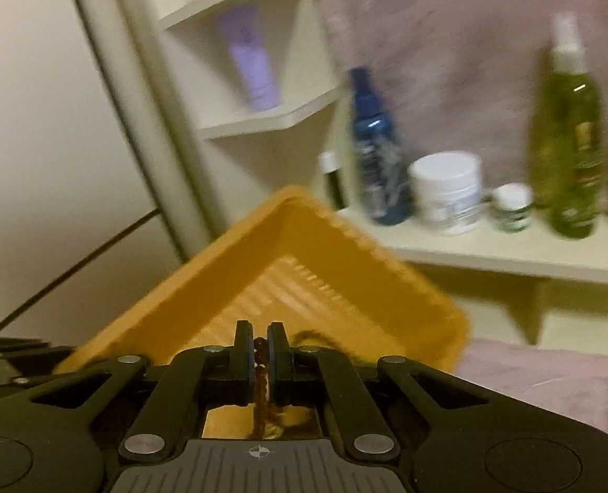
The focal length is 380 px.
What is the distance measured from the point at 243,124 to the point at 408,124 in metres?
0.160

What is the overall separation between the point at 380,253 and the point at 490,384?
15.4cm

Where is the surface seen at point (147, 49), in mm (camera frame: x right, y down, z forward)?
(-223, -293, 491)

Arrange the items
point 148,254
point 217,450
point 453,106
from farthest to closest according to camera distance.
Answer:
1. point 148,254
2. point 453,106
3. point 217,450

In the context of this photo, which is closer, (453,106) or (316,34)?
(453,106)

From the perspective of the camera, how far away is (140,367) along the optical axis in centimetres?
8.0

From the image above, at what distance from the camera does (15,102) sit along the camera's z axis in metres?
0.400

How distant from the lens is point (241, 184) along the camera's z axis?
45.9cm

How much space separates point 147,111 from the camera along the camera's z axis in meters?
0.519

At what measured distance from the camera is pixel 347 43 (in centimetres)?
34.2

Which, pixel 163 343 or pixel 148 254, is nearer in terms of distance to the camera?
pixel 163 343

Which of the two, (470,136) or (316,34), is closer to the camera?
(470,136)

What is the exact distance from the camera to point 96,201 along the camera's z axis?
0.529 m

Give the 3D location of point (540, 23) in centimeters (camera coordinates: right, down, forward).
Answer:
(19.8, -17.5, 23.5)

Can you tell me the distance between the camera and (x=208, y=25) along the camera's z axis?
38.5 centimetres

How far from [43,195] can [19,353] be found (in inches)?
14.28

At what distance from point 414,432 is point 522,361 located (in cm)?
30.4

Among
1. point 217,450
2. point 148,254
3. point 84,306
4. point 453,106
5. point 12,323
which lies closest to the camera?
point 217,450

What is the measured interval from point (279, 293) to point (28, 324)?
38.8 centimetres

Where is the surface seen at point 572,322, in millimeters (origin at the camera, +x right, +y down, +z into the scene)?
(274, 77, 322)

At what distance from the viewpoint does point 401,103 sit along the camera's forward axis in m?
0.348

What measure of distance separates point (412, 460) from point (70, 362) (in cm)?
23.3

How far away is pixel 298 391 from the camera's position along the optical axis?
89mm
